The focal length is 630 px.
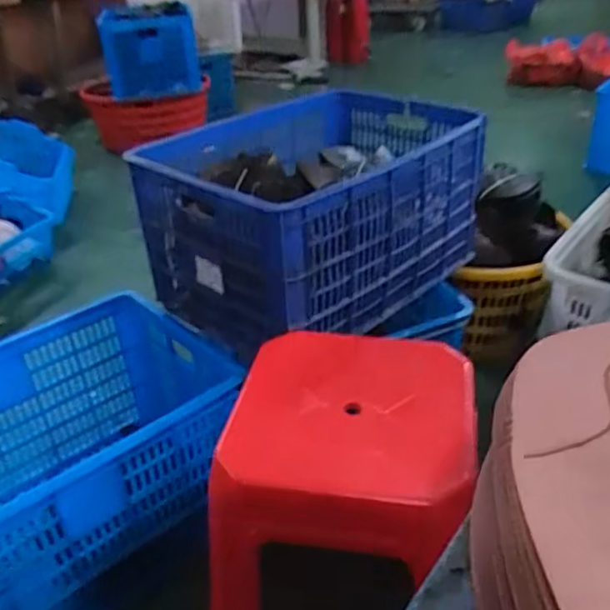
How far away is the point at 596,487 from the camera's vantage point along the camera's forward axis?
23.7 centimetres

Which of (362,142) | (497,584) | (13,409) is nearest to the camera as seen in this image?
(497,584)

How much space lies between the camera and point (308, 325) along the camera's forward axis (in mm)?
1022

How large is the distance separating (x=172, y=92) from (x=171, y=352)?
1804mm

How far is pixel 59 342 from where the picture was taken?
1279 mm

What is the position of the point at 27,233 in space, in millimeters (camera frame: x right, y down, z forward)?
(-946, -243, 2150)

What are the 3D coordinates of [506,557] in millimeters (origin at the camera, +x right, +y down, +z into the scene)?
(73, 92, 230)

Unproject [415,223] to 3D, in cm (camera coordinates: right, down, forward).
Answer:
(20.5, -15.1, 117.0)

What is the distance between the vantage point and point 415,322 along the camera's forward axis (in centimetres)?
125.4

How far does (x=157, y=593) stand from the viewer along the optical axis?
1166mm

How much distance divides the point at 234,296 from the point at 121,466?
0.321 meters

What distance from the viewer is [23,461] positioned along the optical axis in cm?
129.6

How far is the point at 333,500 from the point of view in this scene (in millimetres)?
676

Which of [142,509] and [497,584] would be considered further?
[142,509]

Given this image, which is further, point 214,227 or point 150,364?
point 150,364

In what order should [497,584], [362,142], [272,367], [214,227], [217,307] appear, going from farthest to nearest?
[362,142] > [217,307] > [214,227] > [272,367] > [497,584]

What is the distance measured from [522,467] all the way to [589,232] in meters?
1.538

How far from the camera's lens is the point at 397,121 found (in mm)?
1378

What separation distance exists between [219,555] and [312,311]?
41.4cm

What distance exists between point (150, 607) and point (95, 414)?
16.77 inches

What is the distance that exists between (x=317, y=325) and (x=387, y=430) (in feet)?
0.955

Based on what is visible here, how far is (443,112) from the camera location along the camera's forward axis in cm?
132.4

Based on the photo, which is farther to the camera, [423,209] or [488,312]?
[488,312]
